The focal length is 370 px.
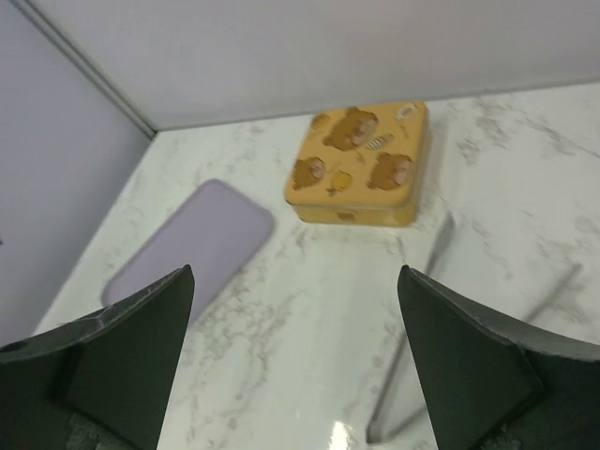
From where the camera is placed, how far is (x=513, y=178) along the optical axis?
1.521 ft

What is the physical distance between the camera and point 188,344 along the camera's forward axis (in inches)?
21.10

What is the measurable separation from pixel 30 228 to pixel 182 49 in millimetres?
481

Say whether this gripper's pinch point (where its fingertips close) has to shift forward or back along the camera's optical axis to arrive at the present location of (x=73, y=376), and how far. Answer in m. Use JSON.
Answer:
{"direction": "back", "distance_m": 0.078}

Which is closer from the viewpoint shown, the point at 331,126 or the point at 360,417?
the point at 360,417

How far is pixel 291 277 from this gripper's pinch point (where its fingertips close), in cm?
37.9

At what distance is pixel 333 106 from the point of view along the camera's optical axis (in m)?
0.704

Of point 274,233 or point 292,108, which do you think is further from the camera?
point 292,108

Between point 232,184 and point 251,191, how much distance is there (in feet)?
0.181

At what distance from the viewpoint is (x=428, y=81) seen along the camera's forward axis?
0.591 metres

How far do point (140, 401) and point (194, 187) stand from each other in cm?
67.3

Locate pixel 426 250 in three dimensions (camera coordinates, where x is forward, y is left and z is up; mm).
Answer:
(461, -161, -32)

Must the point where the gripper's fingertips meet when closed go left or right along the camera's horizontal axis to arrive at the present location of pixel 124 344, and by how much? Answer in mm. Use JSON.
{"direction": "left", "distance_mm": 42}

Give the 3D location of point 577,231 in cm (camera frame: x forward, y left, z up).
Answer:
(39.9, -30.8, -0.6)

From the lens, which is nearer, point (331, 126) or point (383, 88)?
point (331, 126)

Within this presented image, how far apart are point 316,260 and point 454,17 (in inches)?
15.10

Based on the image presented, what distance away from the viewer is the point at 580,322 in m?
0.354

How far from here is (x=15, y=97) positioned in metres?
0.712

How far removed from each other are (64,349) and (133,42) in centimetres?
80.3

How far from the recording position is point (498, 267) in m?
0.413

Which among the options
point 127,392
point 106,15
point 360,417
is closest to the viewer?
point 127,392

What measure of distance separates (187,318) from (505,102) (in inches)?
22.24

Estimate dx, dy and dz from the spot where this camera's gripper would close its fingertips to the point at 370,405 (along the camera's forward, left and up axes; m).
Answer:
(0.243, -0.080, -0.173)

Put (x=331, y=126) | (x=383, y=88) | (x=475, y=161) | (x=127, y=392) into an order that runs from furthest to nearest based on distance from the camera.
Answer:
(x=383, y=88)
(x=331, y=126)
(x=475, y=161)
(x=127, y=392)

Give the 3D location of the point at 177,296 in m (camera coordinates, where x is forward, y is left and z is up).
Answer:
(0.131, 0.043, -0.025)

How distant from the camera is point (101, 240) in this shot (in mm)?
778

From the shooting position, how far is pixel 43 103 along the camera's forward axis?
2.476 ft
